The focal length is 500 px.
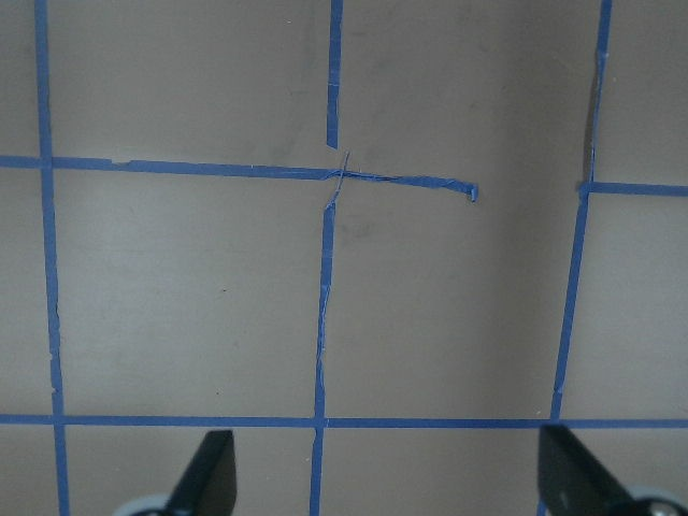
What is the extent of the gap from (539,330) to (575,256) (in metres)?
0.08

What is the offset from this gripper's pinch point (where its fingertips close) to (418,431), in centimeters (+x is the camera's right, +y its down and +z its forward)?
(6.0, 11.1, 33.1)

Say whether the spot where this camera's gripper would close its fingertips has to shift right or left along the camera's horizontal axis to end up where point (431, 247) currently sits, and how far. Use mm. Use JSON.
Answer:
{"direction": "right", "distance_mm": 67}

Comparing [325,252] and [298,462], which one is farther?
[298,462]

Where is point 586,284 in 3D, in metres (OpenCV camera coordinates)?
(0.230, 0.023, 0.475)

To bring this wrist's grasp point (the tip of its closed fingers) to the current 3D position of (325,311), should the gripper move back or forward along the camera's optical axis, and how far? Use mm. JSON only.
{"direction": "forward", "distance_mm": 301}

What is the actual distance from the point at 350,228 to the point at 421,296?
0.303ft

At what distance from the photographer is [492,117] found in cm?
44.0

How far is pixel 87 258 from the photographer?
1.434ft

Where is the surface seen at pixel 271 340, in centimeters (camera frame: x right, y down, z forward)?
(-6.9, 7.5, 46.3)

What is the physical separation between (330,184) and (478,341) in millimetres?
205

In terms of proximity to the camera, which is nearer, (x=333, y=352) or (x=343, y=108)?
(x=343, y=108)

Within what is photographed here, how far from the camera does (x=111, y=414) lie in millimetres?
465

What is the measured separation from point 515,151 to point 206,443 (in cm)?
39.3

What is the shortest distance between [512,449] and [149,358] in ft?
1.20

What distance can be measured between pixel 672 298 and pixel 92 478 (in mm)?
586

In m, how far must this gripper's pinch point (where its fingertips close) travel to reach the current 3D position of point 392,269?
0.30

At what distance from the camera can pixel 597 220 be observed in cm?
46.5

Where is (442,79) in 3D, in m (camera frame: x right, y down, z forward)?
(0.084, -0.156, 0.431)

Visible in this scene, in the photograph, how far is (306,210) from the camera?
0.44 m

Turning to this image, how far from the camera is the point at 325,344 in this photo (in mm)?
468

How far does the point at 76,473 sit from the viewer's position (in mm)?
472

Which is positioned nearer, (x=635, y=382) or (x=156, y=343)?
(x=156, y=343)

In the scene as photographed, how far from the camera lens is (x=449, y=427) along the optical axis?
493 millimetres

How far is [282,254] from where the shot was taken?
1.473 ft
